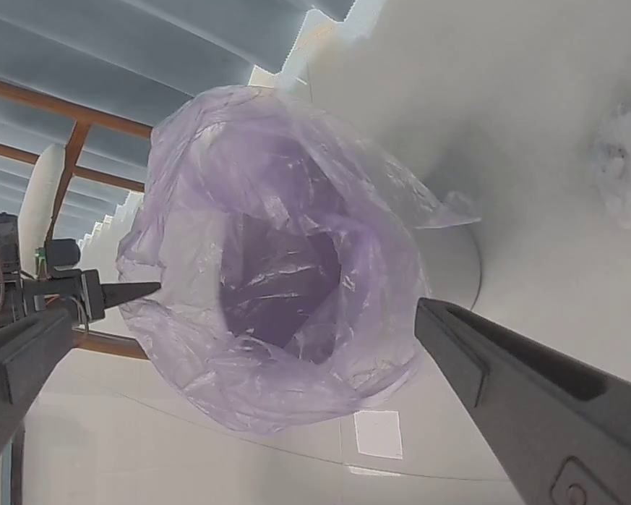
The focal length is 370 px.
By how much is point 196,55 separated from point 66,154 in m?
0.358

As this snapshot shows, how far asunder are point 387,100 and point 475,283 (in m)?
0.318

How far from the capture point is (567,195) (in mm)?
379

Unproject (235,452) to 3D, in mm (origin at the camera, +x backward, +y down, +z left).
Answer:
(-735, 406, 144)

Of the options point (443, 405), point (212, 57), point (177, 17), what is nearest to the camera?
point (443, 405)

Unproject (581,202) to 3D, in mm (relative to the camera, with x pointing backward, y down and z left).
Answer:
(-366, -35, -285)

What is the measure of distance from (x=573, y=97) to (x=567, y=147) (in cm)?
5.7

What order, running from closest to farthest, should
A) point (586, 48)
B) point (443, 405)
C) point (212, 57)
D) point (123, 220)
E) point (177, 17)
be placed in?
point (586, 48), point (443, 405), point (177, 17), point (212, 57), point (123, 220)

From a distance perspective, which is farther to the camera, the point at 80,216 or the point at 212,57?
the point at 80,216

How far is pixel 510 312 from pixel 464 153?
206mm

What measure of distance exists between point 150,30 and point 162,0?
132 mm

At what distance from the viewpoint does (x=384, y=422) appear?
1.691 feet

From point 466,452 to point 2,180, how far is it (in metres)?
1.655

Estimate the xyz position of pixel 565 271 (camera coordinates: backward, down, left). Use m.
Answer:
(-0.376, 0.034, -0.263)

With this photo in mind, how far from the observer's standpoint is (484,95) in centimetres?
45.7

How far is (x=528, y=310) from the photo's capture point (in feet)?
1.324

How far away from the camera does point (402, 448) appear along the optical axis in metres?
0.489

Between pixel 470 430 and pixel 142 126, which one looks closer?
pixel 470 430

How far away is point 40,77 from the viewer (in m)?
0.660

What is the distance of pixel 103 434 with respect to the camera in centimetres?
132.0

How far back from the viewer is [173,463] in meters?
0.903

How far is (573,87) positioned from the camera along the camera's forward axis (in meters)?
0.364

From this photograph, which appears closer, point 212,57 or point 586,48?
point 586,48
